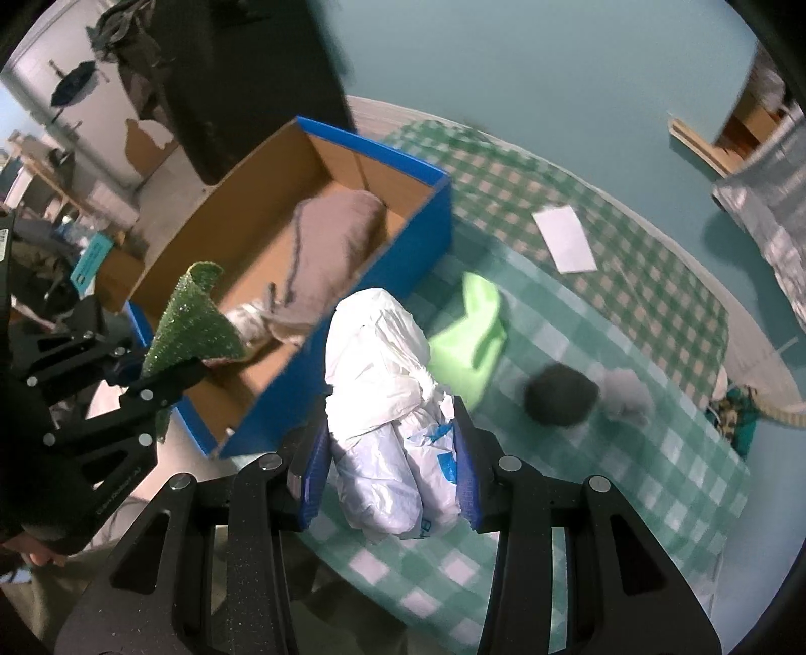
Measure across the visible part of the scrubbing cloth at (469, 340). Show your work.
Physical size ~ 5.8 cm
Opposite edges: (446, 328), (499, 356)
Size in pixels = sqrt((499 - 446)**2 + (356 - 328)**2) = 60 px
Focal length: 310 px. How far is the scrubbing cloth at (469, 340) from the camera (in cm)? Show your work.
Depth = focal length * physical size / size in pixels = 310 * 5.8 / 60 = 30.0 cm
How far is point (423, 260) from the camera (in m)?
0.298
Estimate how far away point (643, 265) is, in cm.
59.2
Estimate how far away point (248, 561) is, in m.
0.040
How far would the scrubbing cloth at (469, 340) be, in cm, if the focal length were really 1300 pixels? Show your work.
Depth = focal length * physical size / size in pixels = 1300 * 5.8 / 60 = 125.7 cm
